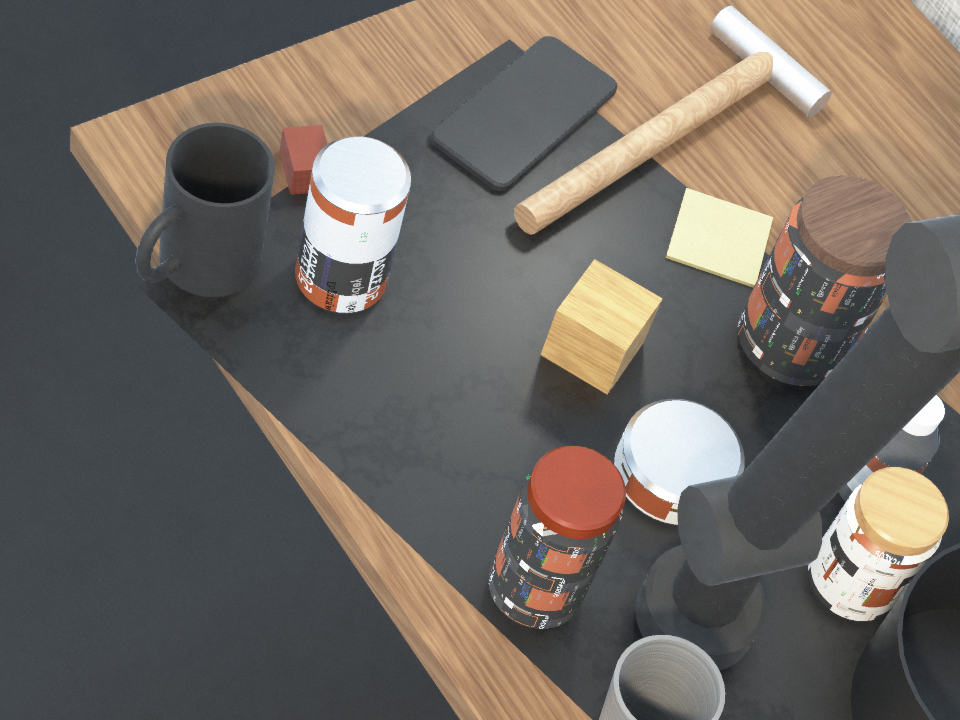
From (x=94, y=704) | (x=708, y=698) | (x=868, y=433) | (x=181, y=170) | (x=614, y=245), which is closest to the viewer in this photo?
(x=868, y=433)

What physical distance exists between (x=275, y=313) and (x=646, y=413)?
26.8 cm

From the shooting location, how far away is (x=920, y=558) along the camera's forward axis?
1267mm

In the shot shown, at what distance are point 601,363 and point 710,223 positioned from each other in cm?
18.5

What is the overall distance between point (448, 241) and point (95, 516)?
0.894 meters

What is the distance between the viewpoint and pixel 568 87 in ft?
5.082

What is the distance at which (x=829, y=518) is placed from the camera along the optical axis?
1.377m

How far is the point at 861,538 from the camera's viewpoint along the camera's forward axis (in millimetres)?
1267

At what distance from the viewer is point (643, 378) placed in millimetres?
1416

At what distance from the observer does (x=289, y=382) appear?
53.56 inches

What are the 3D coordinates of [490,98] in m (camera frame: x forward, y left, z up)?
(1.528, -0.008, 0.201)

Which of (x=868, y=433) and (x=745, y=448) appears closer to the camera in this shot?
(x=868, y=433)

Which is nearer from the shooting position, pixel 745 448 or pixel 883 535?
pixel 883 535

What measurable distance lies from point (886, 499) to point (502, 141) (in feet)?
1.396

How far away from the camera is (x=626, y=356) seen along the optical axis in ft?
4.523

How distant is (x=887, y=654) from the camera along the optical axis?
4.061ft

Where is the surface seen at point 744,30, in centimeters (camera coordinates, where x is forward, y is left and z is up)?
(159.4, -21.2, 26.4)
